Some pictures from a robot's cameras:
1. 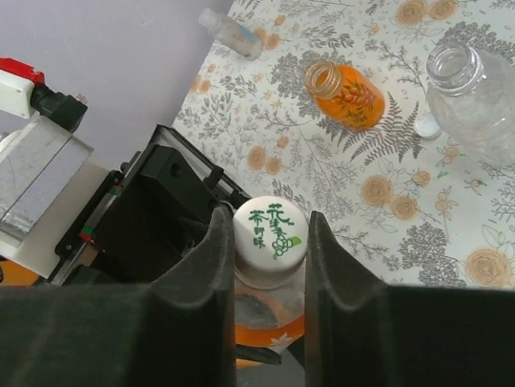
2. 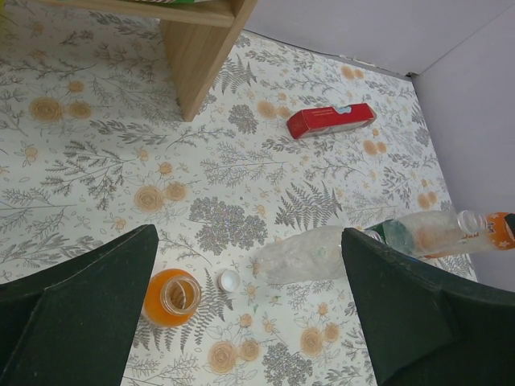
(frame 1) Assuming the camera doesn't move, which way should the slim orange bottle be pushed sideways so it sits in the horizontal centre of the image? Left
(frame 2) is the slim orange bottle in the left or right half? Left
